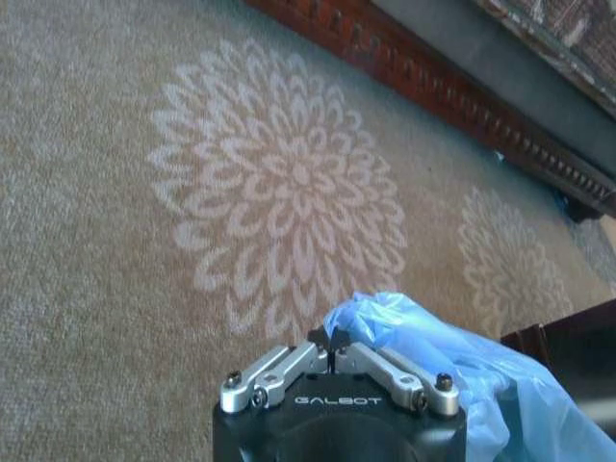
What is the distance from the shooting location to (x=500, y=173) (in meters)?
0.909

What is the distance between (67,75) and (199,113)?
156 millimetres

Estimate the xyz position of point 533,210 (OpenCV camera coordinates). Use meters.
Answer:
(0.664, -0.051, 0.935)

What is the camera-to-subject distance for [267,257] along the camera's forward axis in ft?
1.410

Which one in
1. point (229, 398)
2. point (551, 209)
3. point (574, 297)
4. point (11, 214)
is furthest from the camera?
point (551, 209)

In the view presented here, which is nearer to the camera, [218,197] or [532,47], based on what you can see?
[218,197]

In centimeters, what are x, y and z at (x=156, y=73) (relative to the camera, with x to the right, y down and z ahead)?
(-22.3, -17.1, 44.6)

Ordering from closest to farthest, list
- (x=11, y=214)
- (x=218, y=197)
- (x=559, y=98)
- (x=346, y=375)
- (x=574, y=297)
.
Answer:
(x=346, y=375) → (x=11, y=214) → (x=218, y=197) → (x=559, y=98) → (x=574, y=297)

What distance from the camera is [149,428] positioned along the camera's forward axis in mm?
298

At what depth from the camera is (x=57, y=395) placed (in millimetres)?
273

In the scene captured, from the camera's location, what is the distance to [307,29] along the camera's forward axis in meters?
0.506

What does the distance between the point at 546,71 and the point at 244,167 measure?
597 mm

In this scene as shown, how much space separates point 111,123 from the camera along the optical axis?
38.7cm

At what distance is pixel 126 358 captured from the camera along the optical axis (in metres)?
0.308

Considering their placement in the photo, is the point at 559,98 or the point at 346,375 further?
the point at 559,98

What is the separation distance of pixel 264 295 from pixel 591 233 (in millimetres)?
1276

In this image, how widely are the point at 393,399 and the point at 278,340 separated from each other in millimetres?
289

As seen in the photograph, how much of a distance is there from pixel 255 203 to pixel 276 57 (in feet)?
0.853

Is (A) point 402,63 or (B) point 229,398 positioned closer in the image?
(B) point 229,398

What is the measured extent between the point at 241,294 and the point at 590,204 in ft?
3.604

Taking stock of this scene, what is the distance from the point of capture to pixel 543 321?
2.380 feet

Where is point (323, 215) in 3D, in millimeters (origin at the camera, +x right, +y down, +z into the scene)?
(18, -22, 511)

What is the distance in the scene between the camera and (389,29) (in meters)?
0.524
